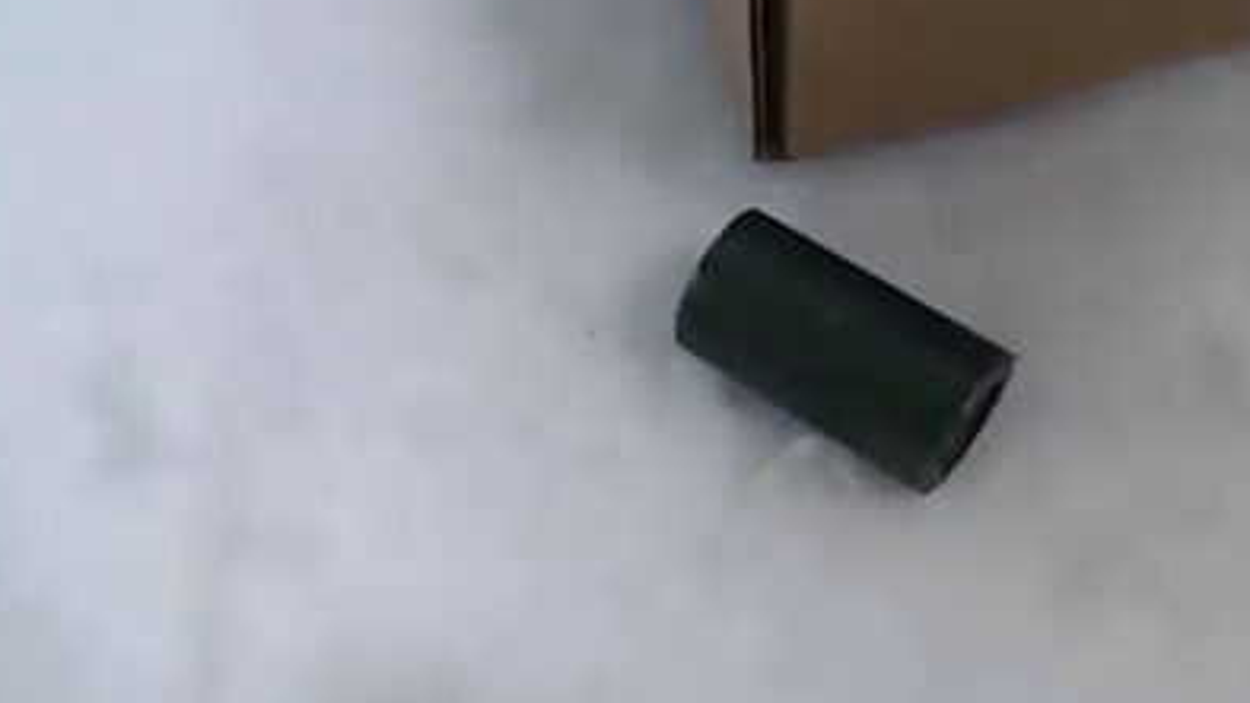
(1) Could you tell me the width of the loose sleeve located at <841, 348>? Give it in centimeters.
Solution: 1.9 cm
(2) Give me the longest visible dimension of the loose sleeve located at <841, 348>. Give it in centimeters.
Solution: 3.8 cm
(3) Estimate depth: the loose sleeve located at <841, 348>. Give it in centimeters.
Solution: 16.3 cm
